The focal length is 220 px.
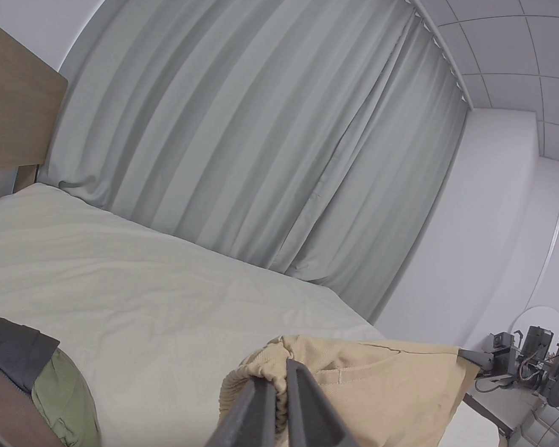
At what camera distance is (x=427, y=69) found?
1501mm

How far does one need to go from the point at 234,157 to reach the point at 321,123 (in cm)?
56.1

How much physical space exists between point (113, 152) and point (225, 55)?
2.298ft

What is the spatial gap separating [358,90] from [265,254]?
1247mm

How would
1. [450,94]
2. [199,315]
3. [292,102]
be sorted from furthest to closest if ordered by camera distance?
[450,94] > [292,102] > [199,315]

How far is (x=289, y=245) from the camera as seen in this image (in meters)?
1.386

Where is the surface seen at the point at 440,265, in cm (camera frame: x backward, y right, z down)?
(-175.6, 151.0, 35.5)

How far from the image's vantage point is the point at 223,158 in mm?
1095

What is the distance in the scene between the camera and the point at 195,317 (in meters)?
0.520

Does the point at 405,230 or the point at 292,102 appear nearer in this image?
the point at 292,102

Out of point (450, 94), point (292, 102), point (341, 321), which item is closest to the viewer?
point (341, 321)

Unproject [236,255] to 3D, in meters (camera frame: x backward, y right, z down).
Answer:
(-1.278, -0.254, 0.187)

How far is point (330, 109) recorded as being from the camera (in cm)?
125.5

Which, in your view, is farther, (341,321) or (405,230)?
(405,230)

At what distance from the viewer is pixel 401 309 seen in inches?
72.83

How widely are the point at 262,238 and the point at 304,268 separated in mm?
377

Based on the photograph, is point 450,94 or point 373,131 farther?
point 450,94

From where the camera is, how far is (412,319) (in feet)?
5.744

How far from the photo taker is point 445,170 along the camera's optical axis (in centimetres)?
191.2

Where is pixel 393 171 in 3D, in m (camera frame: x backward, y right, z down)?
(-1.576, 0.869, -0.417)

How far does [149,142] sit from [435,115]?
88.10 inches

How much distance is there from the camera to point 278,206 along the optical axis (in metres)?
1.306

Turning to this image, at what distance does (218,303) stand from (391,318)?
6.236 ft
